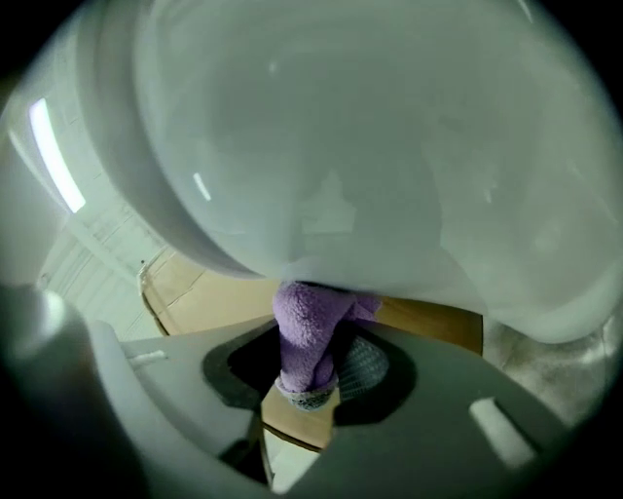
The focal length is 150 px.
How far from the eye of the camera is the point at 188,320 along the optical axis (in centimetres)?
16.6

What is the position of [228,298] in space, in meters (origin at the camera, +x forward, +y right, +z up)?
(0.196, -0.124, -0.080)

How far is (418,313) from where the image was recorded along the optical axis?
196 mm

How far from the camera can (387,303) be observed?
20.5cm

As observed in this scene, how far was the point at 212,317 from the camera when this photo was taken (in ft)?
0.578

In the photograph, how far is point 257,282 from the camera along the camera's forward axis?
0.217m

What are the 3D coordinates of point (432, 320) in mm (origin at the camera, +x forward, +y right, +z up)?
(189, 203, -126)

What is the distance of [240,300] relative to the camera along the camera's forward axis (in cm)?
19.7

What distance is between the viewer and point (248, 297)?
0.201 metres

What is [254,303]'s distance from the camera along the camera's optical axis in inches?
7.74

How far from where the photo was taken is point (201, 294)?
7.57 inches

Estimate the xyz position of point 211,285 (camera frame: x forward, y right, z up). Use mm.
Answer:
(205, -159, -64)
